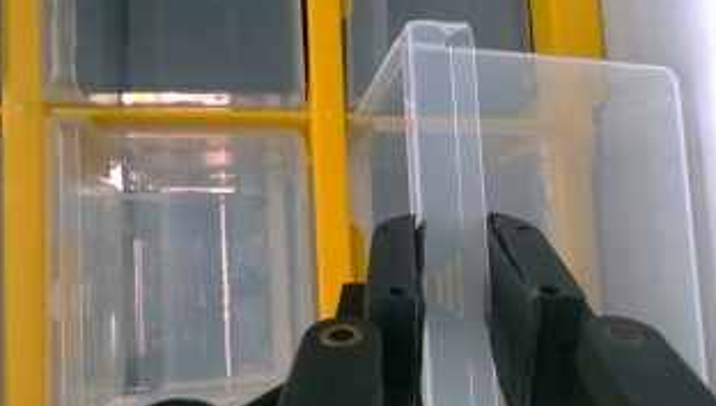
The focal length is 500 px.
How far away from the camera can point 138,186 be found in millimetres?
175

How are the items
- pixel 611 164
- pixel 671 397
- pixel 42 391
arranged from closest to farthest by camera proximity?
pixel 671 397 < pixel 42 391 < pixel 611 164

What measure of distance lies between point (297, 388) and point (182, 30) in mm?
155

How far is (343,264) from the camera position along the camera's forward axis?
0.176 metres

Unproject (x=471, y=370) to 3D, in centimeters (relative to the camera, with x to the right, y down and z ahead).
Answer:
(2.0, 3.0, 8.7)

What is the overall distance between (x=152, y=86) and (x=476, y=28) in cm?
12.5

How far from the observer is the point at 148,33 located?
0.584 feet

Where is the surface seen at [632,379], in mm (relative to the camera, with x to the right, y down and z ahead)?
(33, 21, 56)

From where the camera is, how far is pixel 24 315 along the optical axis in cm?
15.3

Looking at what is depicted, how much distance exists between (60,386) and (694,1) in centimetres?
23.2

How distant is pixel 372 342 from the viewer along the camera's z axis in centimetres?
6.7

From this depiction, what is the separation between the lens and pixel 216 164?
18.1 cm

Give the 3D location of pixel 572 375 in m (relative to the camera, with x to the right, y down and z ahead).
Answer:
(0.031, 0.025, 0.069)

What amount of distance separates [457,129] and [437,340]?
0.133 ft

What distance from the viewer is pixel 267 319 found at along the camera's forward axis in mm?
182

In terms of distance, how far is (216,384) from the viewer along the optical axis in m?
0.180

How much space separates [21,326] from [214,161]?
0.249ft

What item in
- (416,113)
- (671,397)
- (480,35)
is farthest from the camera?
(480,35)

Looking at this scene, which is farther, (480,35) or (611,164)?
(480,35)

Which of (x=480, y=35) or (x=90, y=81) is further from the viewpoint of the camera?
(x=480, y=35)

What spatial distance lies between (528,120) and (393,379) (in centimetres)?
12.7

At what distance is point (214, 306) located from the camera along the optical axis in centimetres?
18.0

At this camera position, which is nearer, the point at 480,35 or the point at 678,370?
the point at 678,370
